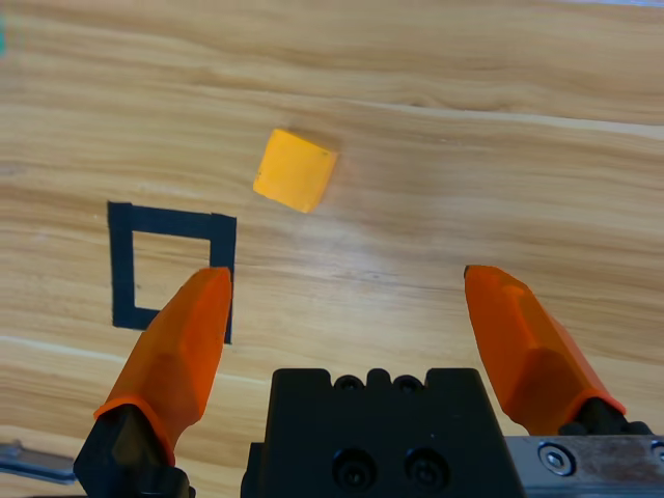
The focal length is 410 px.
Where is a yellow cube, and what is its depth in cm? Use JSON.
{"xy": [296, 168], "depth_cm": 24.3}
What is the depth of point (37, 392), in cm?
36.0
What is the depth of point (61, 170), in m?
0.303
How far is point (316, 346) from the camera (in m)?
0.313
